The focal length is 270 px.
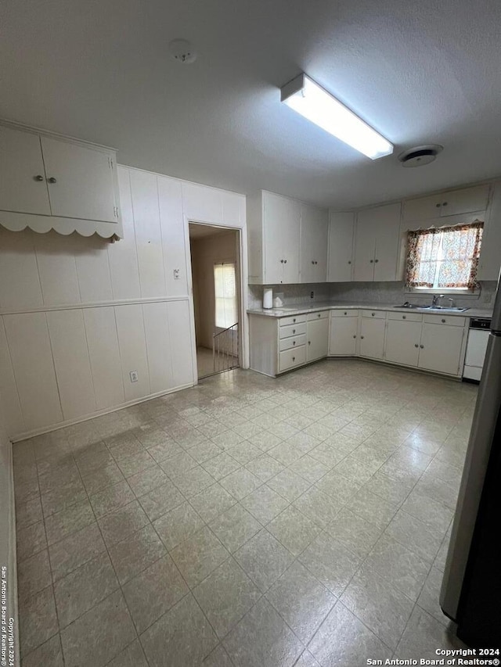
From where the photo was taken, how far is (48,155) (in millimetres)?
2072

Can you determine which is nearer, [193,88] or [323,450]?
[193,88]

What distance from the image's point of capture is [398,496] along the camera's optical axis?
176 cm

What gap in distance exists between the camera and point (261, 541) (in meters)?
1.47

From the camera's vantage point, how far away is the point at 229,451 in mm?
2230

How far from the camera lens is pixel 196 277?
226 inches

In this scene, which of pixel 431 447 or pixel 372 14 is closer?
pixel 372 14

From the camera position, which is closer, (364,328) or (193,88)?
(193,88)

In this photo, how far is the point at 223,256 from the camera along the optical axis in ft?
16.2

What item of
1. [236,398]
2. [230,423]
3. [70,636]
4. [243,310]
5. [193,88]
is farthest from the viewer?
[243,310]

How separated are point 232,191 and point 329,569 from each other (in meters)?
3.91

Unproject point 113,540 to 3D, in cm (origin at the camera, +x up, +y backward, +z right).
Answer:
(-117, -150, -78)

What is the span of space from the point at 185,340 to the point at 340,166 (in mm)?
2656

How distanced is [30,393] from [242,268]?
2846mm

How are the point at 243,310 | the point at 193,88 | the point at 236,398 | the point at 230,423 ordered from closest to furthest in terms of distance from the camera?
the point at 193,88 → the point at 230,423 → the point at 236,398 → the point at 243,310

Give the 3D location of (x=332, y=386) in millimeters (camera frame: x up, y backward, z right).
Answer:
(-704, -3512, 1082)

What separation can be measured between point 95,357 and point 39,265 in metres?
0.99

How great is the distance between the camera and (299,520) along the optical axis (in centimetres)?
160

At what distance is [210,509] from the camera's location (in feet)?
5.52

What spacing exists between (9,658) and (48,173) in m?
2.79

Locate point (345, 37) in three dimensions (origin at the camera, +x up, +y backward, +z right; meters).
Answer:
(1.42, -1.28, 0.46)

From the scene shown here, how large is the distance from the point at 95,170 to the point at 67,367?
6.01ft

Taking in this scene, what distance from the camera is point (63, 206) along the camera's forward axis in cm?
219
